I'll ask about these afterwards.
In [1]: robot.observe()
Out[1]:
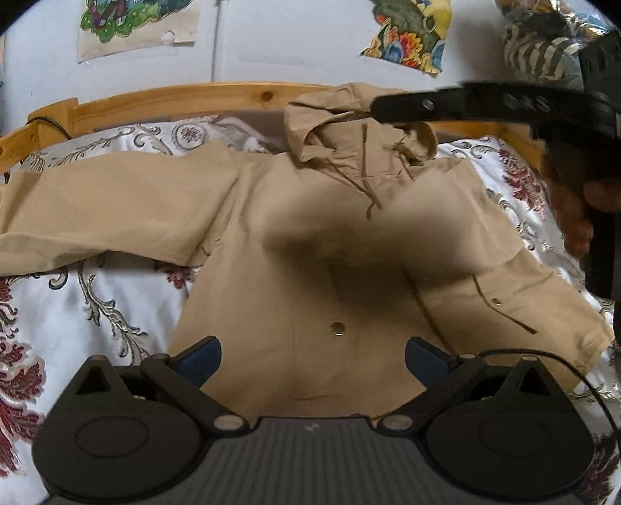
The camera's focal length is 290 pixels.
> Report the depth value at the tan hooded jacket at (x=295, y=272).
314 millimeters.
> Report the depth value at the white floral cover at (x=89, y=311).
190 millimeters.
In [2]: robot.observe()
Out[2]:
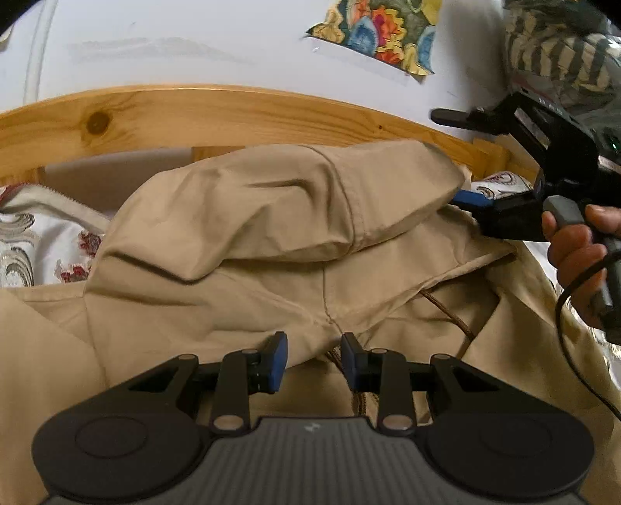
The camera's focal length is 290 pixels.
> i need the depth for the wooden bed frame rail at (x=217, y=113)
211 millimeters.
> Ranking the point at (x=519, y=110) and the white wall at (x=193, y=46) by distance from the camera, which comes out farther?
The white wall at (x=193, y=46).
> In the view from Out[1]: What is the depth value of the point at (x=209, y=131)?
410 millimeters.
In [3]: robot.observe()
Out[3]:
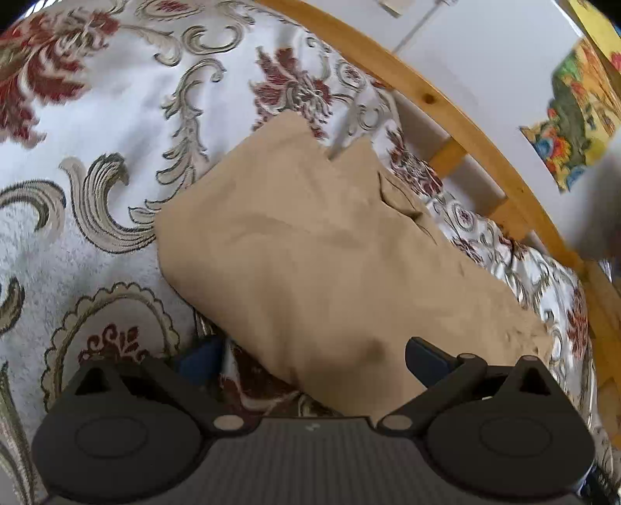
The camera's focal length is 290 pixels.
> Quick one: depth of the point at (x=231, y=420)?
60 millimeters.
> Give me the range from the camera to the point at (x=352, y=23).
402 millimeters.
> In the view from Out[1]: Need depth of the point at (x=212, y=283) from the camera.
272 millimeters.
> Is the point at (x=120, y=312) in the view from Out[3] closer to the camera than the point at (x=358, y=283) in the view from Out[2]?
Yes.
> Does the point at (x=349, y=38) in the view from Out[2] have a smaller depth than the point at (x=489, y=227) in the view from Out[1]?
Yes.
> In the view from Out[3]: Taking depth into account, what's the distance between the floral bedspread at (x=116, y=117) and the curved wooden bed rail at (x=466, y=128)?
545 millimeters.
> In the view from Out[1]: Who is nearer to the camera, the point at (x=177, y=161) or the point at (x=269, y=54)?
The point at (x=177, y=161).
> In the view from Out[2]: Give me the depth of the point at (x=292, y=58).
269 millimeters.
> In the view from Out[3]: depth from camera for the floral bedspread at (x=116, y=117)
121 millimeters.
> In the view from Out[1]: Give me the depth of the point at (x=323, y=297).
303 millimeters.
